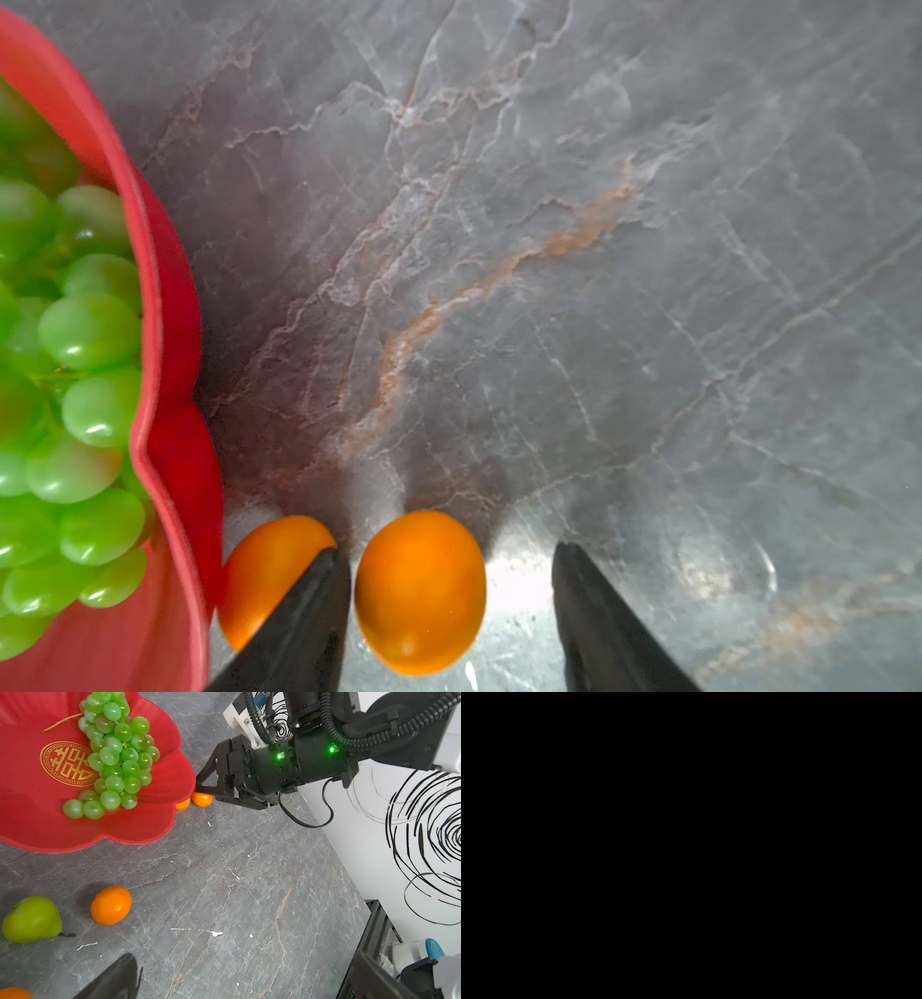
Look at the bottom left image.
Euclidean distance to the pear at (32, 920) from fingertips = 0.175 m
